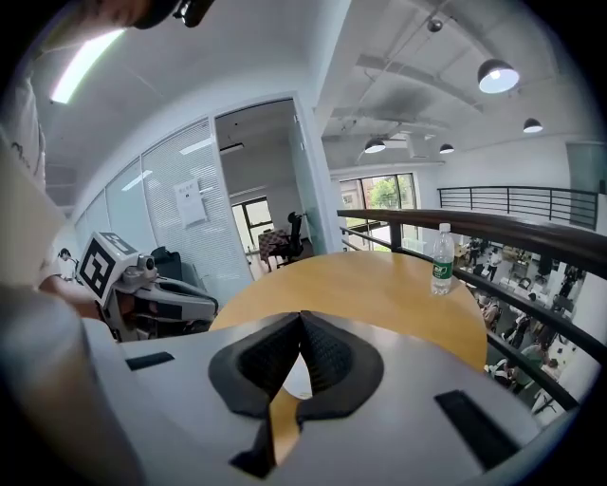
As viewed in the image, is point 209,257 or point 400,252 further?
point 209,257

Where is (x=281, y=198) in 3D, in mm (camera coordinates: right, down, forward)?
(-645, -1230, 4088)

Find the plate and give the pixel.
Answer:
(296, 377)

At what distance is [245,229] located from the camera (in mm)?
4426

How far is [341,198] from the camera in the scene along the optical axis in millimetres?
4426

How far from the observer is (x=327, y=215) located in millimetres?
1435

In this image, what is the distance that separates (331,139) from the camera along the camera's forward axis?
376.9 centimetres

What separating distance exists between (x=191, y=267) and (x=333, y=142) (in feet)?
15.156

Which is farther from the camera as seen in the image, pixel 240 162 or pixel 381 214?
pixel 240 162

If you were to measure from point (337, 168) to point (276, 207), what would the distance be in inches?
85.52

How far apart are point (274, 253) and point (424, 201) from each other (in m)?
6.007

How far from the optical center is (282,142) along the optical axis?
363.4cm

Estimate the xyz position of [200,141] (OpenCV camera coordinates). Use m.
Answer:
(-1.110, -1.071, 1.171)

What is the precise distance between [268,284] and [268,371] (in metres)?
0.715

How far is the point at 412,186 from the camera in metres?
4.899

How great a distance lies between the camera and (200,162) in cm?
121.9

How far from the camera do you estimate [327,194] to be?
139.5 centimetres
